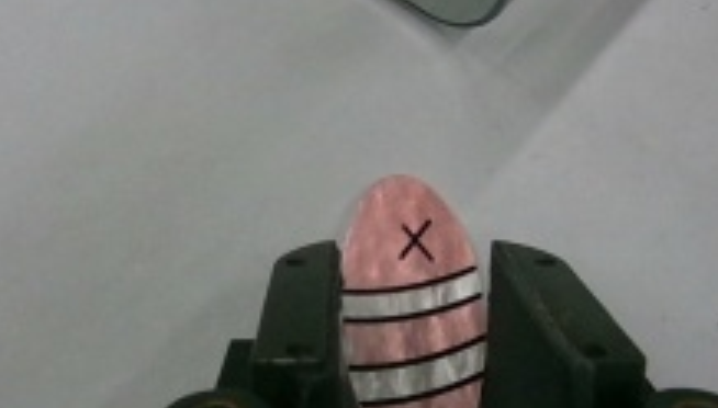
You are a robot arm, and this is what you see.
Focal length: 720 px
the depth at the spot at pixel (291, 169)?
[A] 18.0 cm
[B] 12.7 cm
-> [B]
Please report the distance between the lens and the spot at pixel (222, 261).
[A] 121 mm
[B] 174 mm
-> [A]
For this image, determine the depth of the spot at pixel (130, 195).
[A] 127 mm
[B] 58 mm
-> [A]
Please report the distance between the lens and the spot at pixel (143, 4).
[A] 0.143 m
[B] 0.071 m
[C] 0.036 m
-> [A]
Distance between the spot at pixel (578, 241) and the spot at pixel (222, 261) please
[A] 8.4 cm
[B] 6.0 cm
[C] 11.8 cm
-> [B]
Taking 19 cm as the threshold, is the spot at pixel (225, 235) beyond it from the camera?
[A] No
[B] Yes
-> [A]
